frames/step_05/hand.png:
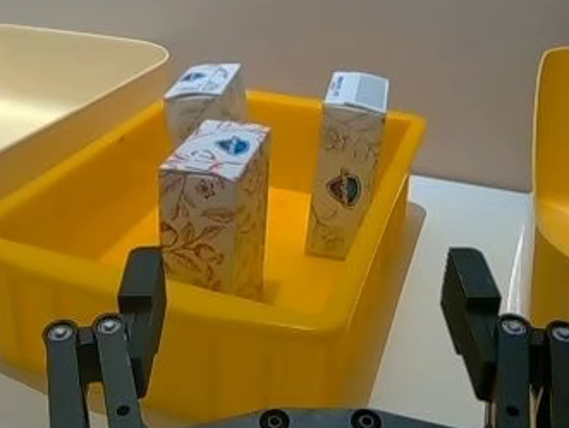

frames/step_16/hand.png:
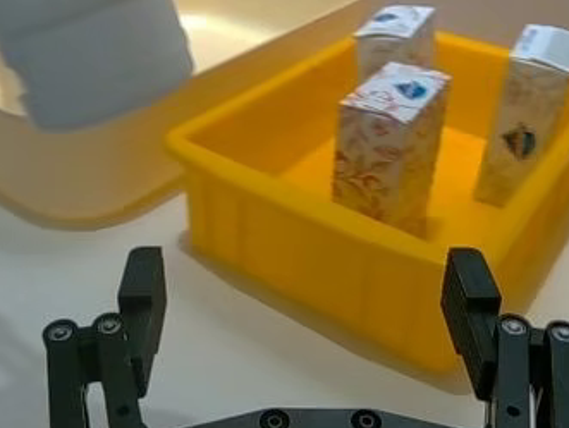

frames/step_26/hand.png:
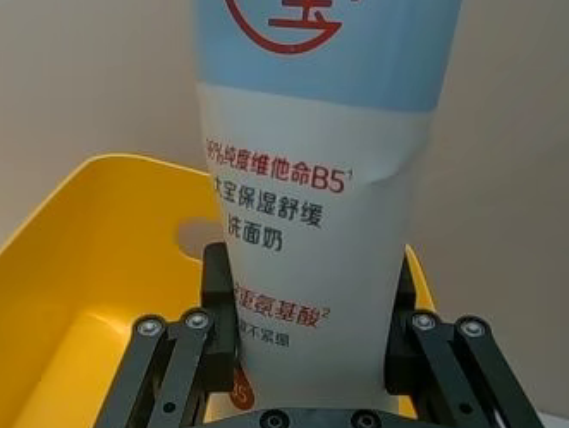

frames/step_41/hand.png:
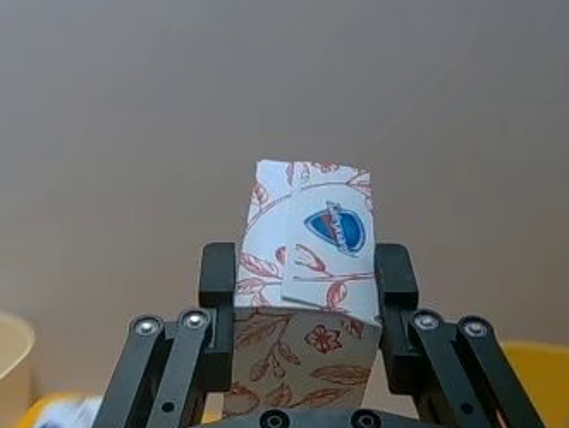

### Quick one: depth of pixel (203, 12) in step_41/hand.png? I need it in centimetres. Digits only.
39.8

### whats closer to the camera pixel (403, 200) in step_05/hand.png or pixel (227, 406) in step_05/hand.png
pixel (227, 406) in step_05/hand.png

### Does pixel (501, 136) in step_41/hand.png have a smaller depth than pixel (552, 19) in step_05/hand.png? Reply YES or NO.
YES

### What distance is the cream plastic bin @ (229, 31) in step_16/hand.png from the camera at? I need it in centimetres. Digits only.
66.7

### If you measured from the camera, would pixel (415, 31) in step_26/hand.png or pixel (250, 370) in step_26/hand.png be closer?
pixel (415, 31) in step_26/hand.png

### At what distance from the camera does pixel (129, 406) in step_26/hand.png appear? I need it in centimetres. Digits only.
13.6

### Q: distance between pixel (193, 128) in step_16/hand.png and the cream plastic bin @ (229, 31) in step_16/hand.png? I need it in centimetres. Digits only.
33.3

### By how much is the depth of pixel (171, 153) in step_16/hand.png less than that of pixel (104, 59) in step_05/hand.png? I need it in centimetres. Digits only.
22.5

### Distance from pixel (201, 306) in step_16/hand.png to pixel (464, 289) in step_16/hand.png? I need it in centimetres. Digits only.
21.3

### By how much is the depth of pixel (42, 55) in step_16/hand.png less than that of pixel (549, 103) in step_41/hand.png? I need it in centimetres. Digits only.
21.6

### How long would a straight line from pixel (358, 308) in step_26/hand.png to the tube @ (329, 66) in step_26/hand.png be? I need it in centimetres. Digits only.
5.2

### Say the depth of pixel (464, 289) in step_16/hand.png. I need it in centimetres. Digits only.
16.4

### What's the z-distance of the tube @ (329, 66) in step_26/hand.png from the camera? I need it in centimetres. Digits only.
13.2

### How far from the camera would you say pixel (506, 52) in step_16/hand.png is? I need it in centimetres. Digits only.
46.4

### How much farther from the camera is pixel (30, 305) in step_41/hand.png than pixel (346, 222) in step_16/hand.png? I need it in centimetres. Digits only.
19.1

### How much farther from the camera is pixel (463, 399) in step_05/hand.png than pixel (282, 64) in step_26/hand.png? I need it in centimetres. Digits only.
19.7

